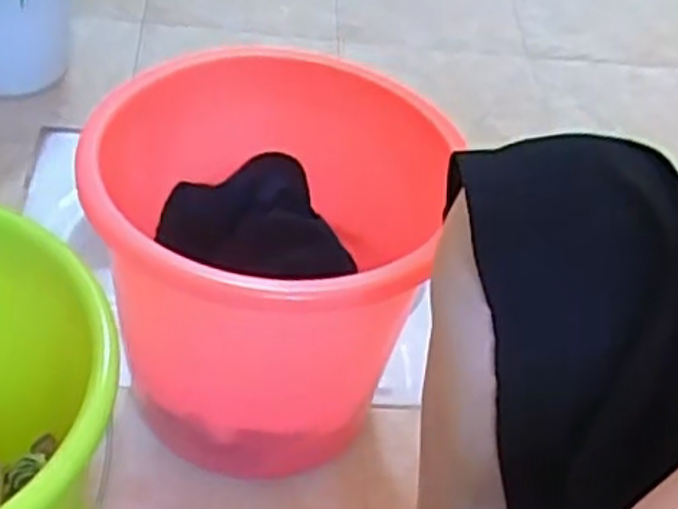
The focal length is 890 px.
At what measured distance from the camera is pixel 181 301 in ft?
2.046

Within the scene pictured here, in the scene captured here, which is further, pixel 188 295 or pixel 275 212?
pixel 275 212

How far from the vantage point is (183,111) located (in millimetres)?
819

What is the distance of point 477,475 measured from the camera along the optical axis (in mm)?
522

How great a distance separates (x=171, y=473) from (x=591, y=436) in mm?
464

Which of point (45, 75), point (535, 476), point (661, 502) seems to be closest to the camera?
point (661, 502)

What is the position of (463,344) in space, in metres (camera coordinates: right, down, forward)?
(0.068, 0.050, 0.493)

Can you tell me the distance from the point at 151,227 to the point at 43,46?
1.446 ft

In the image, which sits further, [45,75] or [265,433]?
[45,75]

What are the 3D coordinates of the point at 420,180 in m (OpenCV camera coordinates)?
(0.074, -0.067, 0.847)

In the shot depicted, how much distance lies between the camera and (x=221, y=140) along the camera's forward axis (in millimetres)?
852

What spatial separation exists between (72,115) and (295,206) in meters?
0.499

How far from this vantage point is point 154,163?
84.3 centimetres

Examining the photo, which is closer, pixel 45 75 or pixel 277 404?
pixel 277 404

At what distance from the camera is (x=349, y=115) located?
824 mm

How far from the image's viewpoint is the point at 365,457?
0.872 metres

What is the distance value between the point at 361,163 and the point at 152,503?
37.1 centimetres

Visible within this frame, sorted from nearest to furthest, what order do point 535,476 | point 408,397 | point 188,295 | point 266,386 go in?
point 535,476 → point 188,295 → point 266,386 → point 408,397

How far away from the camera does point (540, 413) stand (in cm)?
46.2

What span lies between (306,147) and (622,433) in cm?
47.4

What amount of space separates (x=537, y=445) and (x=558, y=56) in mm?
1107

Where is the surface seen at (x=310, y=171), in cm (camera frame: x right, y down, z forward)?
(-2.8, -7.7, 86.3)

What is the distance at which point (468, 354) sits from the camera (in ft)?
1.605
